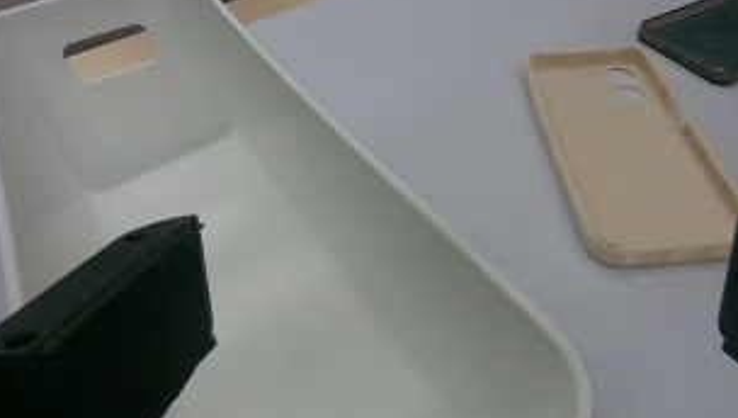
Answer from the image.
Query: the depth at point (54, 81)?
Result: 0.269 meters from the camera.
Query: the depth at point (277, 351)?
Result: 0.219 meters from the camera.
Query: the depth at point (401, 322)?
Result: 0.202 meters from the camera.
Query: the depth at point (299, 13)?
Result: 0.431 meters from the camera.
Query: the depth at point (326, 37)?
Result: 0.399 meters from the camera.
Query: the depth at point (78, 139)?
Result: 0.286 meters from the camera.
